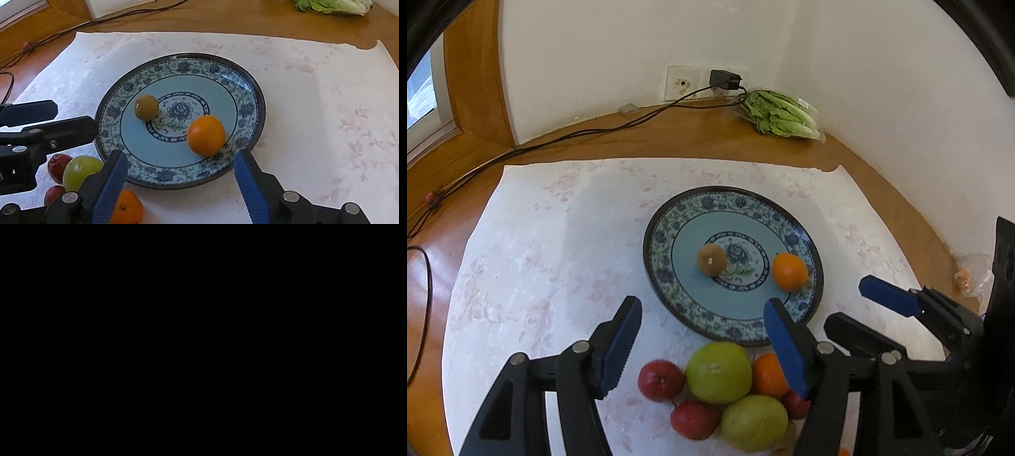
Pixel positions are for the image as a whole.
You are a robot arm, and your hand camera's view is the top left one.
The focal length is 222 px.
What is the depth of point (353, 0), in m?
0.307
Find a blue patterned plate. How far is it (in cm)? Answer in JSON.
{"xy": [250, 89], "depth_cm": 22.6}
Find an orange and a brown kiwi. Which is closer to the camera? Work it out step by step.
Orange: pixel (206, 136), depth ≈ 17.5 cm
Brown kiwi: pixel (146, 107), depth ≈ 22.0 cm
Comparison: 17.5 < 22.0
Answer: orange
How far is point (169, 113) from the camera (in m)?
0.235
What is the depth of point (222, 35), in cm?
34.2
